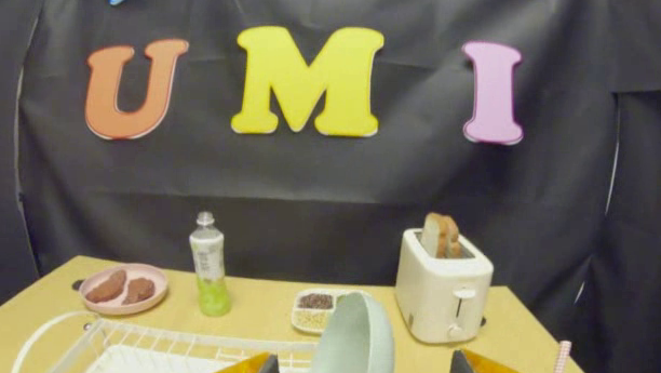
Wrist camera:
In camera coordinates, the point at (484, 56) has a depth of 74.0 cm.
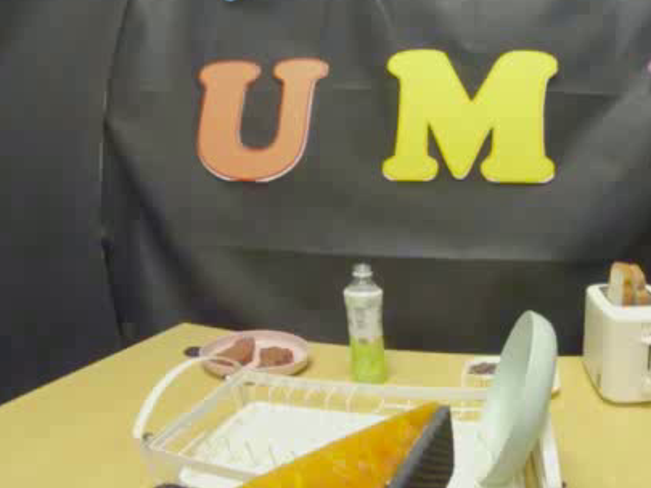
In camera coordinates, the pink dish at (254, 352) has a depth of 96.5 cm.
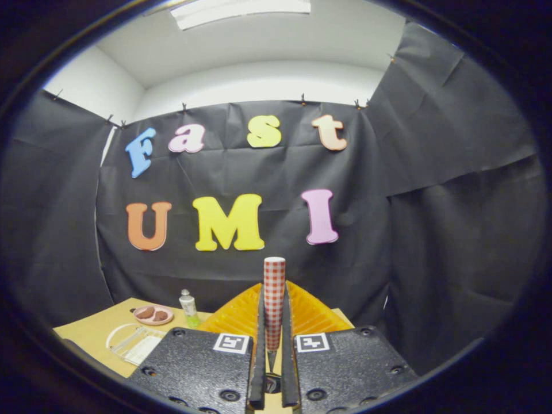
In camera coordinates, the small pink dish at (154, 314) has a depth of 59.5 cm.
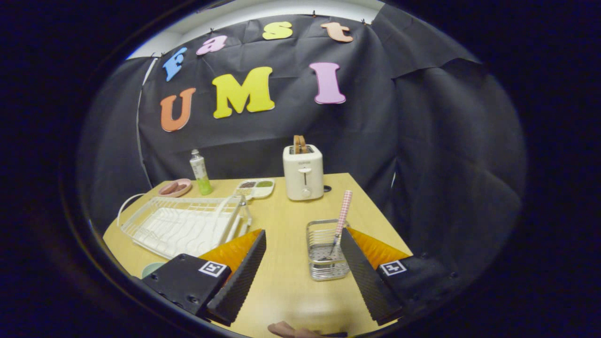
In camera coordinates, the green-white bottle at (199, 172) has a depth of 52.0 cm.
